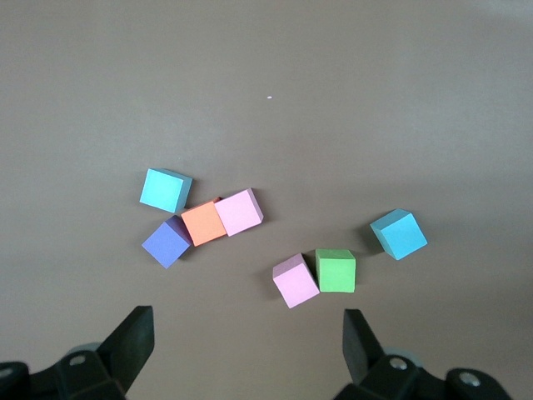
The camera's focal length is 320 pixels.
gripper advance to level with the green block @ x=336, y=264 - 14.8 inches
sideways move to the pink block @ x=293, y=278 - right: 2.0 inches
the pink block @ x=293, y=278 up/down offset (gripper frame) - down: 3.9 inches
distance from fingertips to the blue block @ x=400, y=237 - 17.4 inches
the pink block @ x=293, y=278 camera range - 21.7 inches
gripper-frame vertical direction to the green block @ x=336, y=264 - down
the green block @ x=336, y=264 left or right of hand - right
